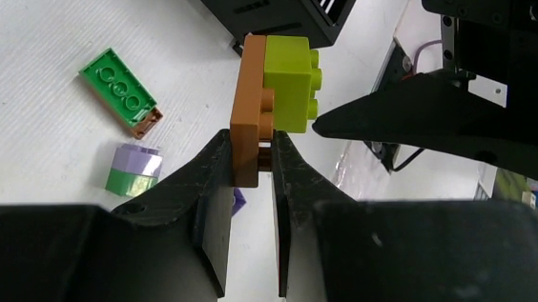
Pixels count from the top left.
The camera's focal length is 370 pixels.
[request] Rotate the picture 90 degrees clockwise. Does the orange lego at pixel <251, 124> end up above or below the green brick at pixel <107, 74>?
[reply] Below
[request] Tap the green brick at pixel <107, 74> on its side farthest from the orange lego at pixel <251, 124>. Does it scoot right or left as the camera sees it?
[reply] Right
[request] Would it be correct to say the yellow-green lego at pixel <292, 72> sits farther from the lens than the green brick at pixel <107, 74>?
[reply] No
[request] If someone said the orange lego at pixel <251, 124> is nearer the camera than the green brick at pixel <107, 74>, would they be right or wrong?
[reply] Right
